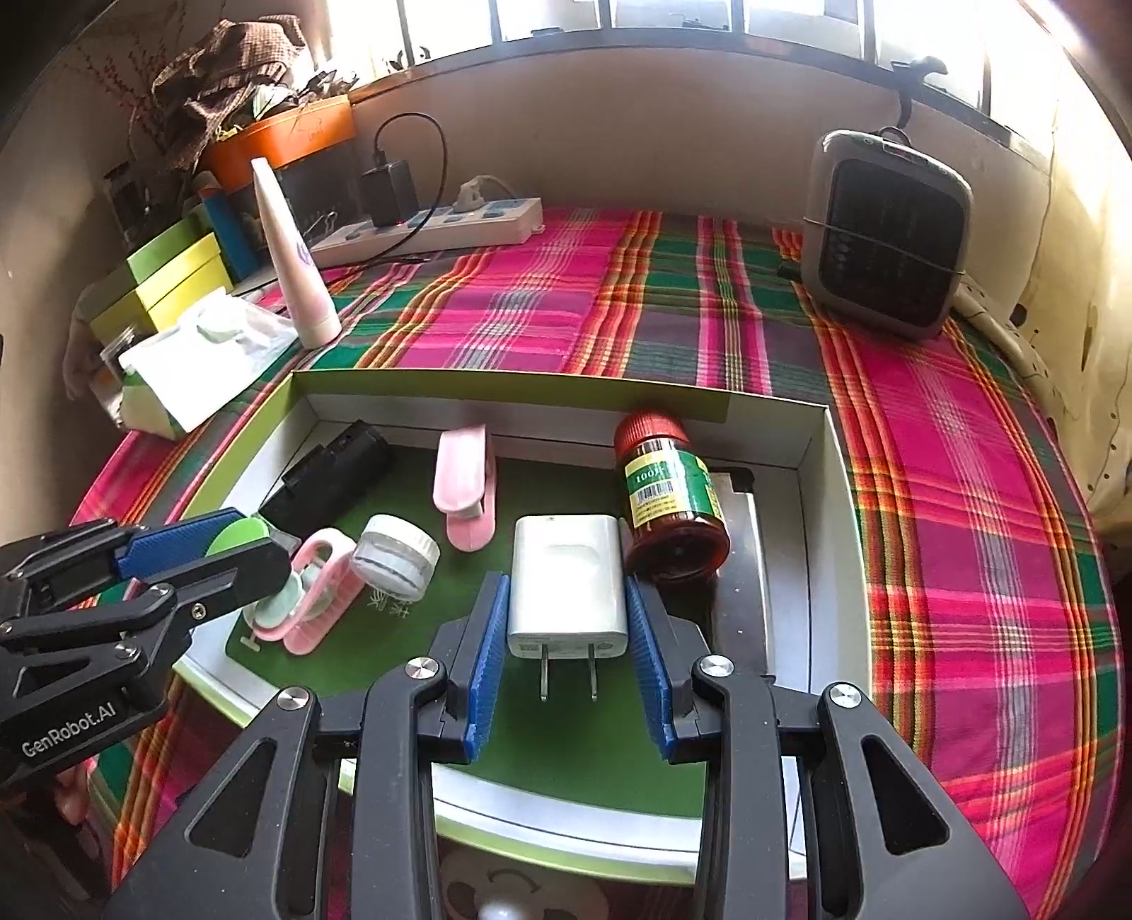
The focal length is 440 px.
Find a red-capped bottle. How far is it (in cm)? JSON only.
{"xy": [669, 496], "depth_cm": 12.0}
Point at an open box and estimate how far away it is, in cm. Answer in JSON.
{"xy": [813, 460], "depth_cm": 14.2}
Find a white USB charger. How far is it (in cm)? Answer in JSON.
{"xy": [567, 584], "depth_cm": 11.6}
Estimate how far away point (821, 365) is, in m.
0.21
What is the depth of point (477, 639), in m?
0.09
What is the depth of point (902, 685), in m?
0.10
